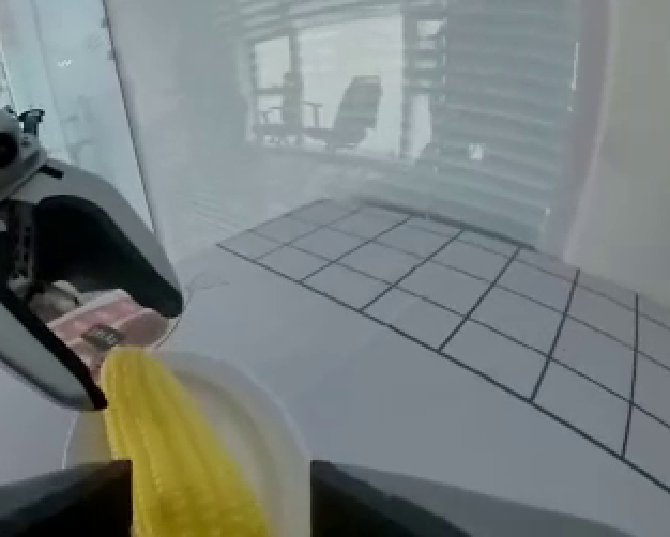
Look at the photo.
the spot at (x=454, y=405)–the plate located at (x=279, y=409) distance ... 104 mm
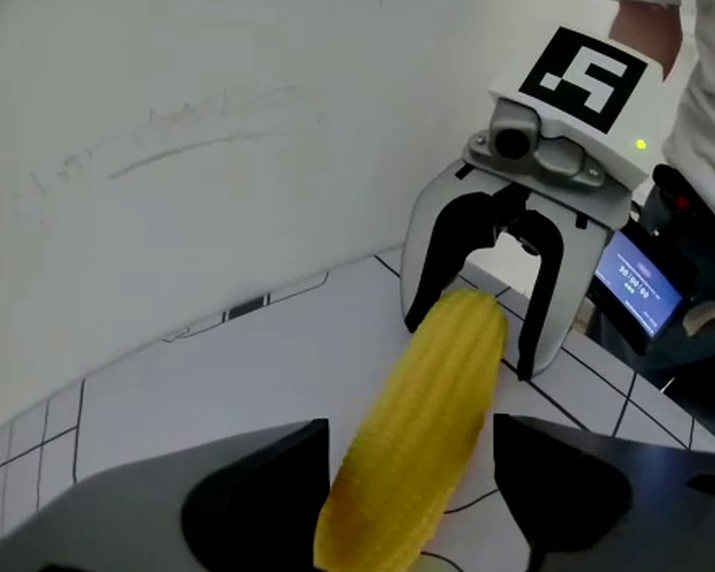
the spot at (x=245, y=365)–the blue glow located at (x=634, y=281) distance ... 370 mm
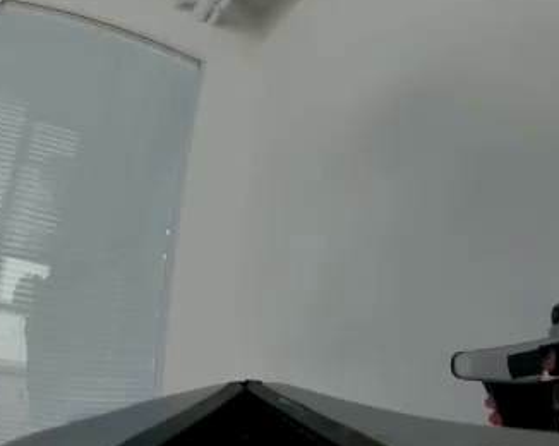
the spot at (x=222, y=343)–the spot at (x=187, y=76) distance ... 1211 mm
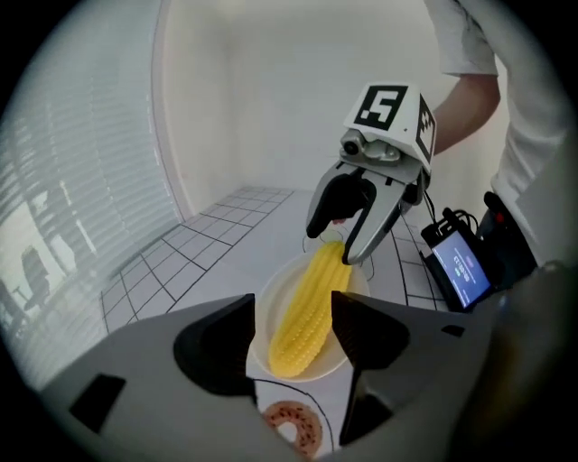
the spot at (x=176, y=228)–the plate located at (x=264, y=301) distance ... 335 mm
